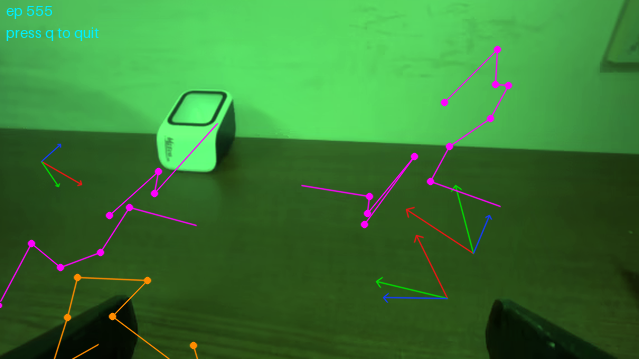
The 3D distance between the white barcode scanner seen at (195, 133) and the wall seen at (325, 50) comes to 23.6 centimetres.
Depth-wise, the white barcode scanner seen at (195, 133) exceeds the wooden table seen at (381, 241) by 11.4 centimetres.
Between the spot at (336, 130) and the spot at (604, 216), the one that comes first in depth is the spot at (604, 216).
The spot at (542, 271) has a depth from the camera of 35.3 centimetres.
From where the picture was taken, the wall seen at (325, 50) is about 56.7 centimetres away.
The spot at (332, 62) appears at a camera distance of 57.4 centimetres.
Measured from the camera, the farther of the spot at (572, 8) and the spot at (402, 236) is the spot at (572, 8).
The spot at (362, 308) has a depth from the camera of 31.3 centimetres.
